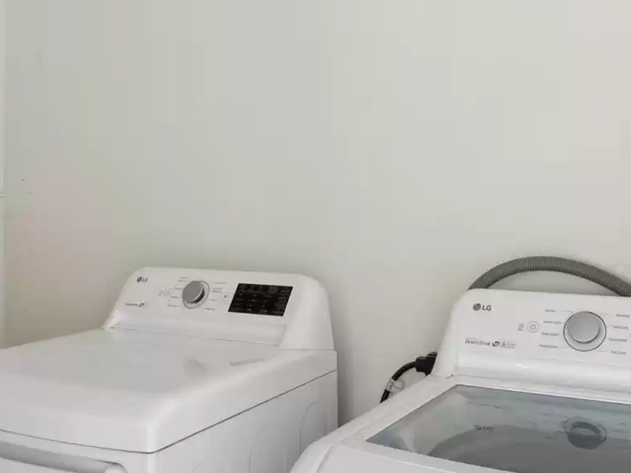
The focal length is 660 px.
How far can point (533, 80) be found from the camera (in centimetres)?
129

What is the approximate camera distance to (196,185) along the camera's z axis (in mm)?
1828

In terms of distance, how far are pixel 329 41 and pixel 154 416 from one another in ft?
3.08

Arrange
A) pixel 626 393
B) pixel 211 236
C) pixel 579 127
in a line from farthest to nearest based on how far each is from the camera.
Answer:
pixel 211 236 > pixel 579 127 > pixel 626 393

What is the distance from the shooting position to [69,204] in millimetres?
2135

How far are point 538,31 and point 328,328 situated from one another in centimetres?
80

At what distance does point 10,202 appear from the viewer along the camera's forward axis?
2.31 metres

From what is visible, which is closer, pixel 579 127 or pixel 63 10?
pixel 579 127

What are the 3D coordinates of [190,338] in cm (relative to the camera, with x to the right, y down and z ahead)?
(-28, 23, 159)

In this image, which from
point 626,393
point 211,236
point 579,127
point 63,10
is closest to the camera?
point 626,393

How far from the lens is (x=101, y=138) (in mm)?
2038

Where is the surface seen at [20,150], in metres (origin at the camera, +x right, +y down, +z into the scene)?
(-0.95, -0.29, 2.27)

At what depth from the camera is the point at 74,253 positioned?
213 centimetres

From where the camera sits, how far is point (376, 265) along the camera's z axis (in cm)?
152

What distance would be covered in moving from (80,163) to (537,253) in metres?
1.43

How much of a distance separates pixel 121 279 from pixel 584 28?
145cm

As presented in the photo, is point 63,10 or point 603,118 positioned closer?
point 603,118

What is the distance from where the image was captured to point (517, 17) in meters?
1.30

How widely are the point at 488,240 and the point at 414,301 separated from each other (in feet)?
0.74

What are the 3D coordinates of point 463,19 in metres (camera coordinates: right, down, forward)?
(0.32, -0.47, 1.37)

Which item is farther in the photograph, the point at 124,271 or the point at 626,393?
the point at 124,271

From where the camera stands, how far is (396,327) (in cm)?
150

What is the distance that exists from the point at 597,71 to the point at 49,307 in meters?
1.79
